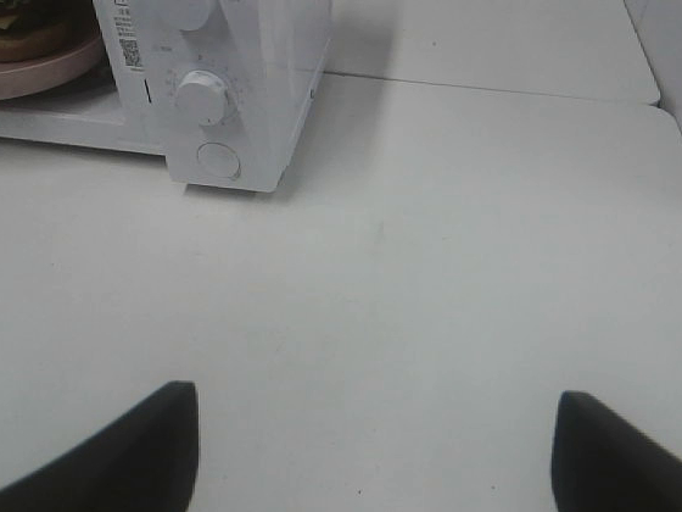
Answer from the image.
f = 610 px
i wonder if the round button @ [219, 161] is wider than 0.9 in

yep

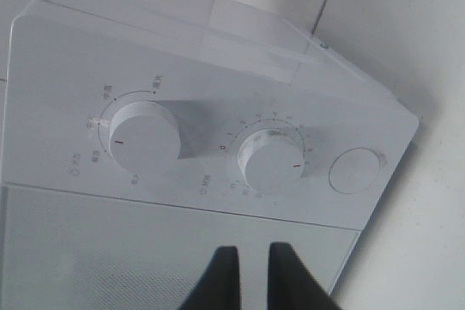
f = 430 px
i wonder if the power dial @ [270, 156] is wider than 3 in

nope

